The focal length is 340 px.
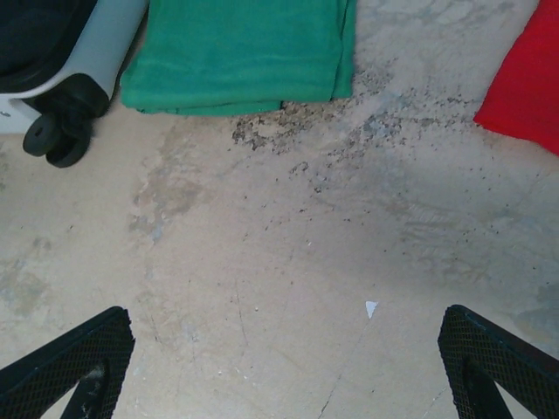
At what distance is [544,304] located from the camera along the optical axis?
252mm

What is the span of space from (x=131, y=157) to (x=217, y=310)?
0.728 ft

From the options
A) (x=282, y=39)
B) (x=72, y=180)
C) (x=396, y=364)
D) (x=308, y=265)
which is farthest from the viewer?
(x=72, y=180)

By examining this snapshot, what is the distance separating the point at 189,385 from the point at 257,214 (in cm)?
16.3

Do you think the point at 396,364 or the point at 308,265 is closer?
the point at 396,364

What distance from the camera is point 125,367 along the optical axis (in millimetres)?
94

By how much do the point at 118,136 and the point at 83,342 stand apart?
0.410 metres

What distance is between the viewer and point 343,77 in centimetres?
36.2

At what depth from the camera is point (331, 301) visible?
0.952 feet

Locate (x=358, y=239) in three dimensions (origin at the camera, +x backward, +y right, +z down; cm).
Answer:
(-30.6, 7.0, 2.9)

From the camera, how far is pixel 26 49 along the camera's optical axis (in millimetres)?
387

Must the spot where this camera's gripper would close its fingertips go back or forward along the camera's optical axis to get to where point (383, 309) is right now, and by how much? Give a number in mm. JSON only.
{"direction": "forward", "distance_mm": 182}

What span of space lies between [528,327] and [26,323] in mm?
461

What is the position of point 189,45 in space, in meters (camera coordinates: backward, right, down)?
(-0.413, -0.110, -0.197)

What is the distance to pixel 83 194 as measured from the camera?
0.407 meters

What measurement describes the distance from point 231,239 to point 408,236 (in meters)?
0.164

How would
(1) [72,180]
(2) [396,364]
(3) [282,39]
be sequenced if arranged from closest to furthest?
1. (2) [396,364]
2. (3) [282,39]
3. (1) [72,180]

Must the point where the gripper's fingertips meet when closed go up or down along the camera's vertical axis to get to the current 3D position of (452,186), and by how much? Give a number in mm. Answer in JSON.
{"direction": "up", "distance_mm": 52}

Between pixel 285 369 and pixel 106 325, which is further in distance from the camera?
pixel 285 369

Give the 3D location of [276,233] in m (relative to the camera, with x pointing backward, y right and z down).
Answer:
(-0.328, -0.003, 0.025)

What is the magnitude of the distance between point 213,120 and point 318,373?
0.290 meters

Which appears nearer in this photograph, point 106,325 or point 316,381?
point 106,325

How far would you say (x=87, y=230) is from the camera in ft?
1.258

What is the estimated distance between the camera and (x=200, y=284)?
0.325m

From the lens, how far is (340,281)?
29.5cm

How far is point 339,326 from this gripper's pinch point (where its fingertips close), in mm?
202

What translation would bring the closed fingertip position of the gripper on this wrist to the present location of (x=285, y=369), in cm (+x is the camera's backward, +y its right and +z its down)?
(-18.2, 0.3, 9.9)
